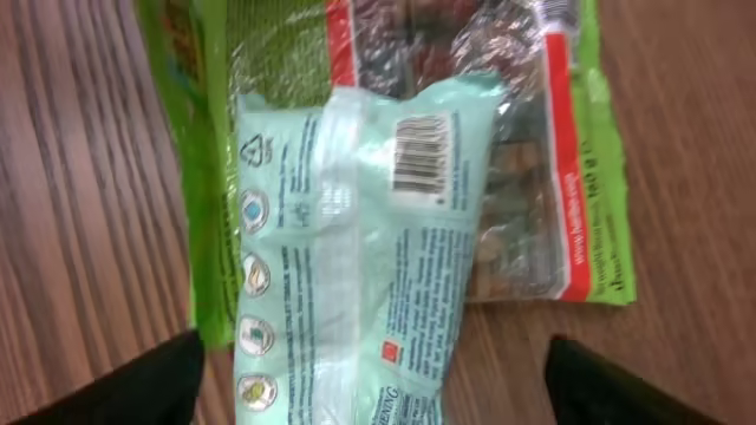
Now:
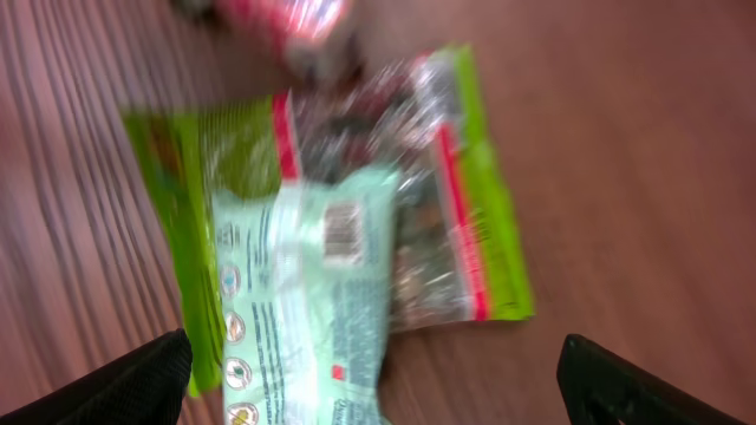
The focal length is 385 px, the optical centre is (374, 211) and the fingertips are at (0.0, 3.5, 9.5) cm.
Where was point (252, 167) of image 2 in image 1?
[293, 68]
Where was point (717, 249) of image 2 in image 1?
out of view
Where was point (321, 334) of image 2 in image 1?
[373, 299]
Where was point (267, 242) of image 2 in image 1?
[311, 164]
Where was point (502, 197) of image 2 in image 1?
[616, 144]
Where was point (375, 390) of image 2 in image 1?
[441, 382]
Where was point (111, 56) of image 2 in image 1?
out of view
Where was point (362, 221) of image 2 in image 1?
[448, 147]
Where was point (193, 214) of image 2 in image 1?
[213, 130]
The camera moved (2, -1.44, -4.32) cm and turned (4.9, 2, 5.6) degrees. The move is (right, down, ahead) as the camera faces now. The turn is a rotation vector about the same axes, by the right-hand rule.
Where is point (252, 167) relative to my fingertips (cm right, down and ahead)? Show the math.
In image 1: (293, 68)
Lens distortion: small
Without the rotation = (293, 68) rotated by (-4.9, -2, -5.6) degrees = (269, 112)
Parallax in y = 112 - 167 = -55 px
Pixels from centre = 112 - 211 = -99 px
Depth = (focal length * move down - pixels from centre * move ahead) / parallax = (385 * (-1.44) - (-99) * (-4.32)) / (-55) = (-554.4 - 427.68) / (-55) = -982.08 / (-55) = 17.9 cm
Right of the camera = (x - centre x) * depth / focal length = (252 - 374) * 17.9 / 385 = -5.7 cm
Down from the camera = (y - centre y) * depth / focal length = (167 - 211) * 17.9 / 385 = -2.0 cm
Offset = (right, down, depth) - fingertips = (-5.7, -2.0, 17.9) - (0.0, 3.5, 9.5) = (-5.7, -5.5, 8.4) cm
Between the fingers? no
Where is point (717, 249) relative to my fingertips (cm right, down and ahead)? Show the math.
In image 1: out of view, so can't triangulate
Estimated depth ≈ 19.0 cm
Right of the camera ≈ 17.2 cm
Down from the camera ≈ 1.9 cm
Offset = (right, down, depth) - fingertips = (17.2, 1.9, 19.0) - (0.0, 3.5, 9.5) = (17.2, -1.6, 9.5) cm
Between the fingers? no
